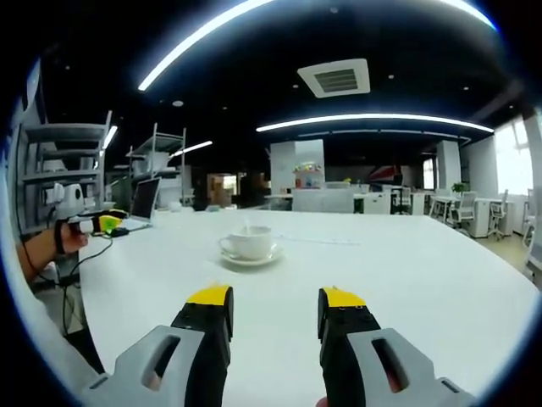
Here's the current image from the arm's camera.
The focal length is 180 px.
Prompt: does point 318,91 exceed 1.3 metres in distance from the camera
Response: yes

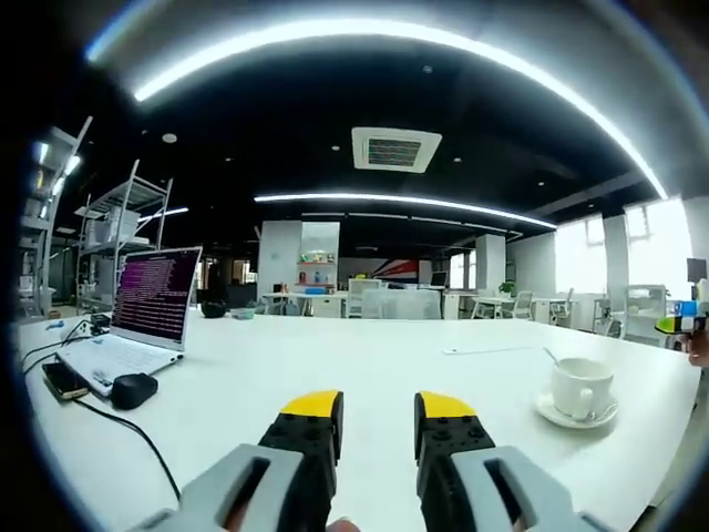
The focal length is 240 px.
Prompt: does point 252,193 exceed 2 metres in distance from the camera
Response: yes

